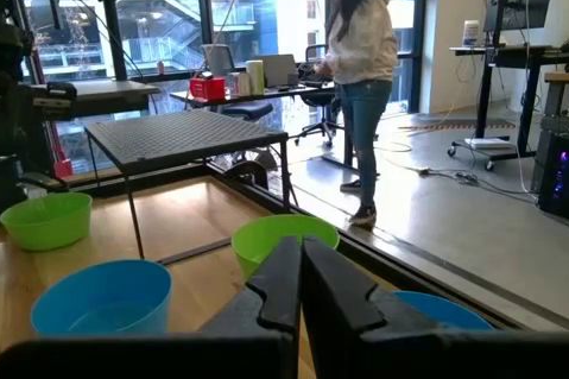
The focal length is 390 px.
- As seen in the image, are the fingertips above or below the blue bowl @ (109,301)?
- above
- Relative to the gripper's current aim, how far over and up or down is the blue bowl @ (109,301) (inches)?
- left: 6.7 inches, down: 7.6 inches
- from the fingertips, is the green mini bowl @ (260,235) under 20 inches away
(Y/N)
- Y
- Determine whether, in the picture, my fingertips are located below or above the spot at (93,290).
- above
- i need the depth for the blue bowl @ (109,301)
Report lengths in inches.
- 15.5 inches
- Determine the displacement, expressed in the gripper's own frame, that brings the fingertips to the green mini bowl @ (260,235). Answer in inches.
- left: 0.7 inches, down: 6.7 inches, forward: 13.0 inches
